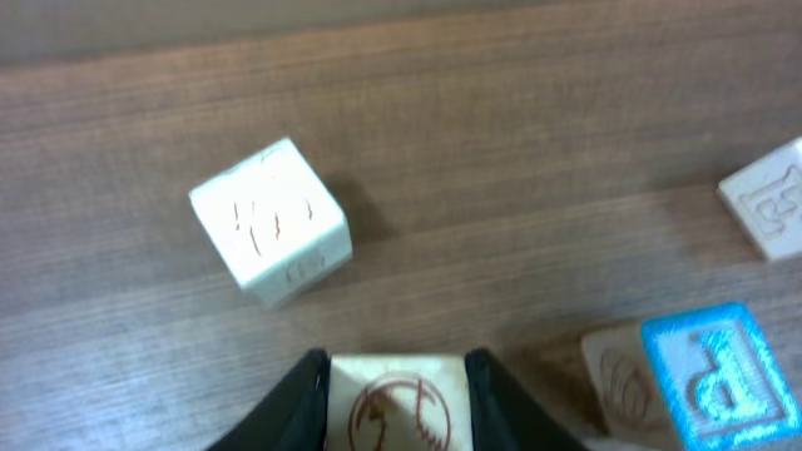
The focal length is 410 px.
A grasp on the plain cream cube at [271, 224] requires a jaw opening of about 3.1 cm.
The distance from the blue-letter cube at [702, 375] to the plain cream cube at [271, 224] is 11.0 cm.
Relative to the camera, the plain cream cube at [271, 224] sits at a depth of 10.5 cm.
